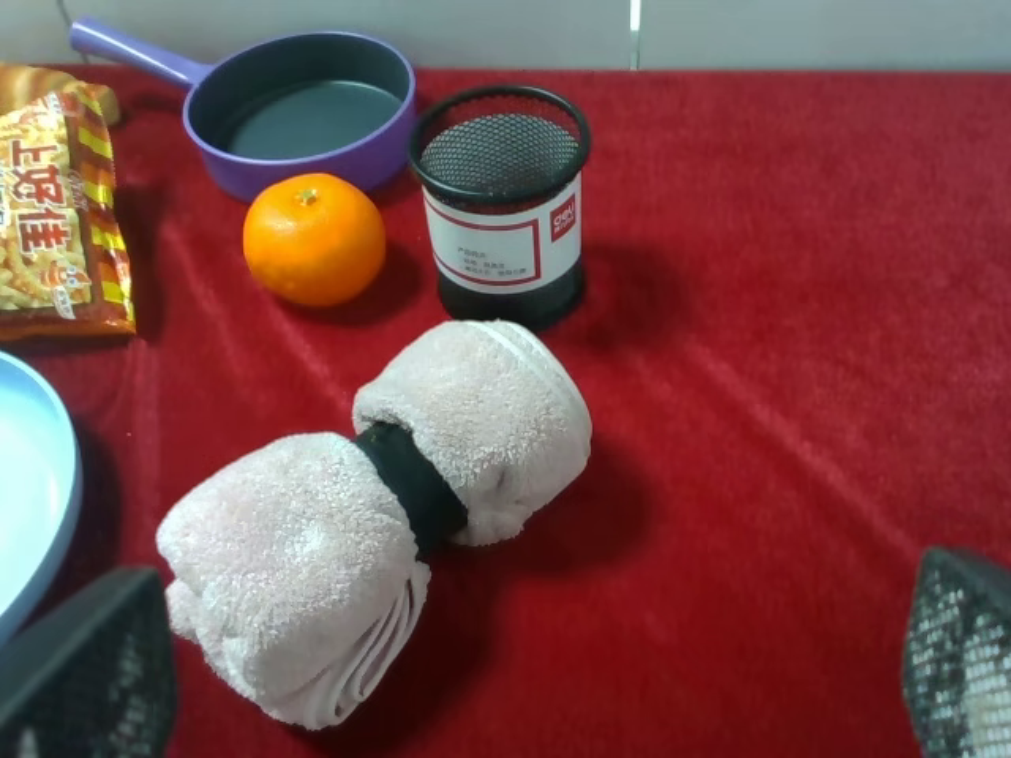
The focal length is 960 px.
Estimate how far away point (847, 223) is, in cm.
54.0
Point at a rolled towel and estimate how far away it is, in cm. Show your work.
Location: (379, 521)
Edges: (210, 664), (531, 334)
Apparent span = √((531 - 210)² + (664 - 334)²) = 460 px
True span ≈ 17.8 cm
Distance from the camera = focal length · true span / apparent span = 960 · 17.8 / 460 = 37.1 cm
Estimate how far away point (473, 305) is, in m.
0.494
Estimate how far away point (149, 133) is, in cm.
64.5
